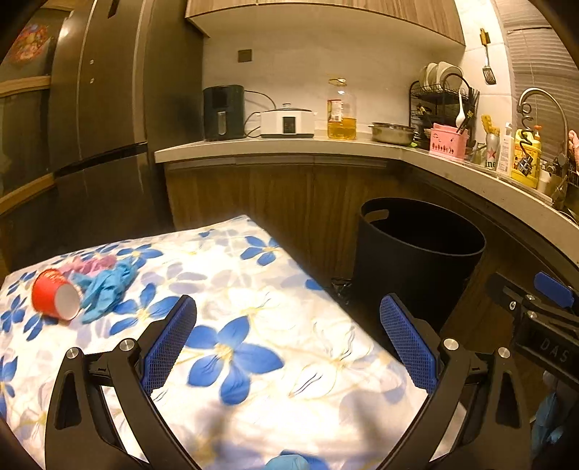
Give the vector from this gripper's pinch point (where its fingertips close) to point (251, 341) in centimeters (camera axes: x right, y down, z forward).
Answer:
(-3.8, 7.3, 8.2)

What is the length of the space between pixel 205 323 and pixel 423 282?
0.268 metres

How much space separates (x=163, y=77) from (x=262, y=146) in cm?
59.1

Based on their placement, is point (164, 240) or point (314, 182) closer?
point (164, 240)

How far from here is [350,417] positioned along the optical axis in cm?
13.5

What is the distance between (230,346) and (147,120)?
2.884 ft

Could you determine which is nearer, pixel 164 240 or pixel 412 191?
pixel 164 240

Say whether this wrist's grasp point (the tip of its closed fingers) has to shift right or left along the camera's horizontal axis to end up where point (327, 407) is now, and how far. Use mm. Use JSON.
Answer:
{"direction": "right", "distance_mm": 33}

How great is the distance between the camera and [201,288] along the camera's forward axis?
281 mm

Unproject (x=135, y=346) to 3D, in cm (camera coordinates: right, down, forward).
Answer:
(-5.8, 4.1, 6.2)

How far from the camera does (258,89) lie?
1.116 metres

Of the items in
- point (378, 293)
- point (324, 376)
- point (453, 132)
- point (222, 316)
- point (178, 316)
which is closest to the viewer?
point (178, 316)

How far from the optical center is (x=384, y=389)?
0.517 feet

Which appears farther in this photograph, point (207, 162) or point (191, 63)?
point (191, 63)

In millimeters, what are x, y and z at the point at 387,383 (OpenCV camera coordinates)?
(95, 140, 164)

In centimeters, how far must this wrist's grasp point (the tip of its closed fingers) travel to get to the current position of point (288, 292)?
16.5

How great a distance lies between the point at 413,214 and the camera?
412mm

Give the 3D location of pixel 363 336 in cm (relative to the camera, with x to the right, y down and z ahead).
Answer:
(8.5, 11.2, 22.5)

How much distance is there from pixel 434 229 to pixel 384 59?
51.18 inches

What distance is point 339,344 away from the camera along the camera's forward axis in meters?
0.214

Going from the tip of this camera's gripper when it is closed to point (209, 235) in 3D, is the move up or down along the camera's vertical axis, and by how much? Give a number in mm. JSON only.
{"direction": "up", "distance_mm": 38}

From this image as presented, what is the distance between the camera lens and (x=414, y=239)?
0.424 metres

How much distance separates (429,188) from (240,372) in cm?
71.9

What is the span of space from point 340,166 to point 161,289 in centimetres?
73.6

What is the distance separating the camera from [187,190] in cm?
85.2

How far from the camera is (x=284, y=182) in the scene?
83.6 centimetres

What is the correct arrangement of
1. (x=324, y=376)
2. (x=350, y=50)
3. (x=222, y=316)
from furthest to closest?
(x=350, y=50), (x=222, y=316), (x=324, y=376)
